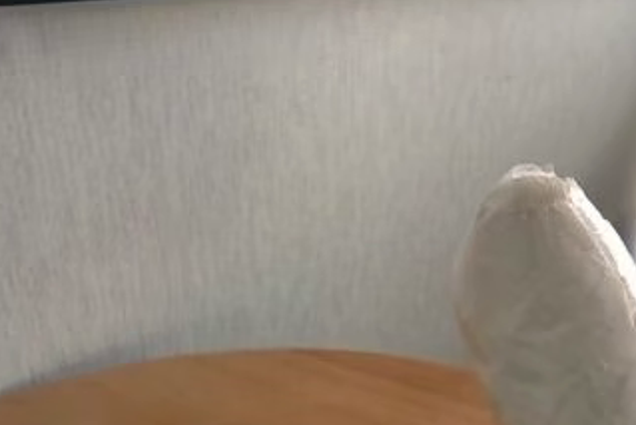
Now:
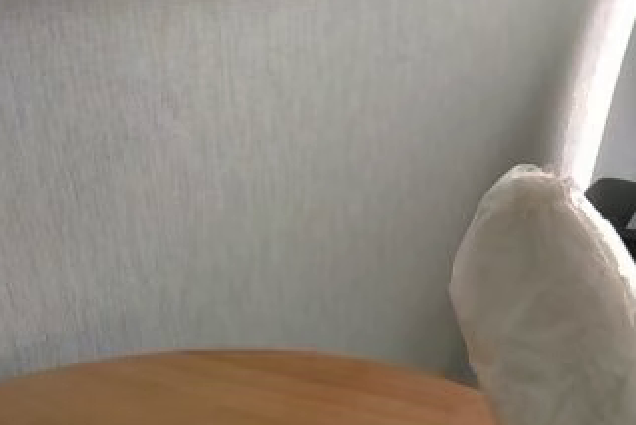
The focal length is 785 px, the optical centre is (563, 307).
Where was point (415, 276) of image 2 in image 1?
hidden
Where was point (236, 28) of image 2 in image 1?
[360, 44]
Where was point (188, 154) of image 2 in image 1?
[307, 161]
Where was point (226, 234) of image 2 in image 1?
[334, 239]
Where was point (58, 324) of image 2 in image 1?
[180, 315]
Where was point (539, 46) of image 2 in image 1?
out of view
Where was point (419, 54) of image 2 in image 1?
[525, 75]
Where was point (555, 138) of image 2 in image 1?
out of view
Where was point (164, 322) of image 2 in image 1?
[272, 319]
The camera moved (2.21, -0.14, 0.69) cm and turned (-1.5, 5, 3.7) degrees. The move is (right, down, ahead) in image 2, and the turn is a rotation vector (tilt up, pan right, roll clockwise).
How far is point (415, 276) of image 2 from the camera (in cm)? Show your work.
In image 1: hidden, so can't triangulate
Depth by eye ≈ 101.8 cm
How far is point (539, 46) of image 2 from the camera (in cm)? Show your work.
In image 1: out of view, so can't triangulate
Depth by eye ≈ 112.1 cm
